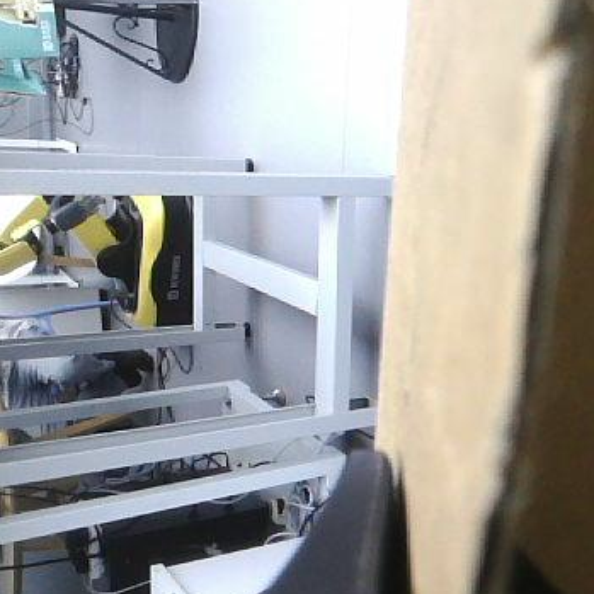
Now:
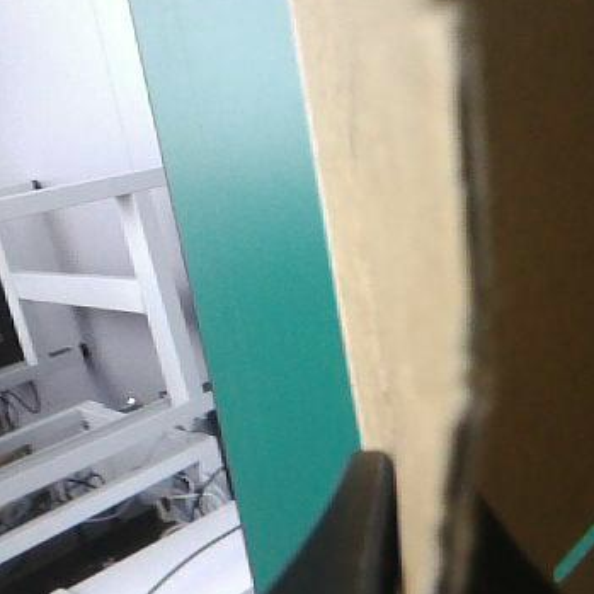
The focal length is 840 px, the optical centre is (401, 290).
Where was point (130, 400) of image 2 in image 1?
[275, 391]
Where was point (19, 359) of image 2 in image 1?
[187, 322]
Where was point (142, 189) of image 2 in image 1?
[349, 195]
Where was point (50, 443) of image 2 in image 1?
[192, 413]
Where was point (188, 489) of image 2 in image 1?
[306, 500]
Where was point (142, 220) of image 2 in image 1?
[339, 225]
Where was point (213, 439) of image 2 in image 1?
[343, 460]
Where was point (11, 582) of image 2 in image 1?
[118, 538]
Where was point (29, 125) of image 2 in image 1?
[259, 106]
